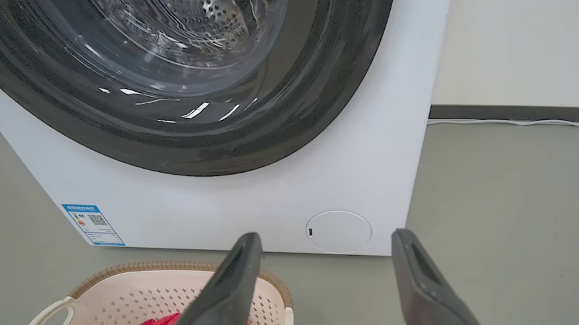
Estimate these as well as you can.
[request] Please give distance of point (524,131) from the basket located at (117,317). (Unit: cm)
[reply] 96.2 centimeters
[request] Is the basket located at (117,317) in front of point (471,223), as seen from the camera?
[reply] yes
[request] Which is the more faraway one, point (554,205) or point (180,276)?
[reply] point (554,205)
